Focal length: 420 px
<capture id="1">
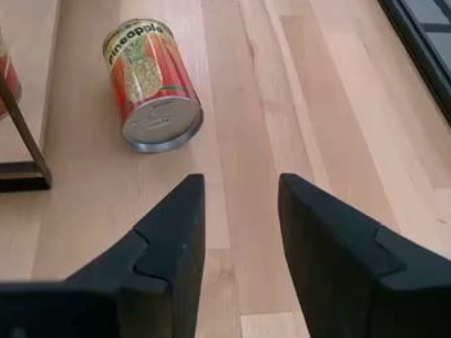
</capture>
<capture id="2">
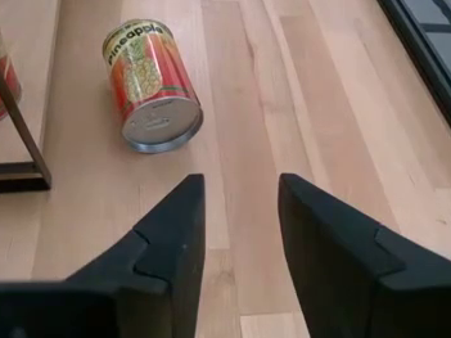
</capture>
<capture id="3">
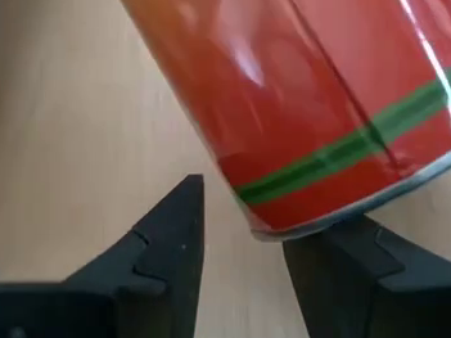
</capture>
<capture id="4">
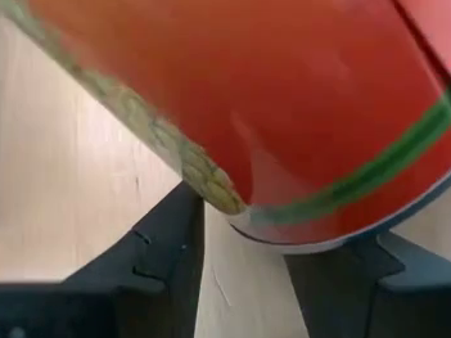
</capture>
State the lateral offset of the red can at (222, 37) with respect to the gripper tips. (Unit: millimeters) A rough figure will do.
Just about 9 mm left.
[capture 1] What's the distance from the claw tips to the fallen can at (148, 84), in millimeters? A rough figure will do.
I'd put it at 224 mm.
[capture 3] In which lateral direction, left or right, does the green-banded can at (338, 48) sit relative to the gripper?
It's right for the green-banded can at (338, 48).
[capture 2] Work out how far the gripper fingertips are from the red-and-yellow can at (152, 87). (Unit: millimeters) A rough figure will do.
220 mm, roughly.
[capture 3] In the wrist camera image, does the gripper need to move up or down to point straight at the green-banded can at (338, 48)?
Up, toward the green-banded can at (338, 48).
